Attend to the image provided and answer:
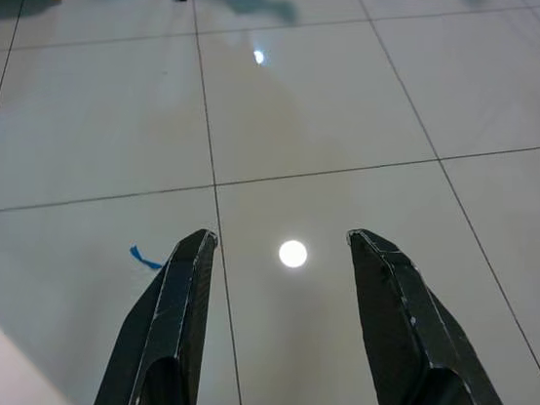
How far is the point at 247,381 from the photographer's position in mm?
741

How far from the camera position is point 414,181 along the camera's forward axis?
3.091ft

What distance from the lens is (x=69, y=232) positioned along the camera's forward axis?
2.831 feet

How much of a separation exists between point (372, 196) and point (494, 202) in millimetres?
282

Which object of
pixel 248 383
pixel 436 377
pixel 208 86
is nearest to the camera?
pixel 436 377

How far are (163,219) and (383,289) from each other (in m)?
0.838

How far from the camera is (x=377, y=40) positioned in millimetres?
1196

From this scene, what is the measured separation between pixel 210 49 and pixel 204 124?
0.965 ft

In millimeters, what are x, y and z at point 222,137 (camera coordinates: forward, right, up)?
(993, -119, 163)

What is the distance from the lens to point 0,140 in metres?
0.978

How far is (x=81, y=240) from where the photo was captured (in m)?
0.854

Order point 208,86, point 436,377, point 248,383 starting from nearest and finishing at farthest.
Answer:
point 436,377
point 248,383
point 208,86

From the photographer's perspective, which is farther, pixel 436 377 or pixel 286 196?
pixel 286 196

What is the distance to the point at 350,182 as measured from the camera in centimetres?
92.9

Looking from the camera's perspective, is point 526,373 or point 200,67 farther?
point 200,67

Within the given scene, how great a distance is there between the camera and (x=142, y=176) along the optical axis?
93.4 centimetres

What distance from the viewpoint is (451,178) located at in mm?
952

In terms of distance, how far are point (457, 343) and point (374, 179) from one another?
89.1 cm

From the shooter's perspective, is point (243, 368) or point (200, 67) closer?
point (243, 368)

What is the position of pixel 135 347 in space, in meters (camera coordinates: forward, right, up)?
(0.070, -0.024, -0.026)

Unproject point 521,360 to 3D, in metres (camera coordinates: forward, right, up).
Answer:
(0.770, 0.472, -0.296)

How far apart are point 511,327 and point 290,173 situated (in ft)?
1.787

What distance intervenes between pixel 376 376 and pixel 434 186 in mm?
924
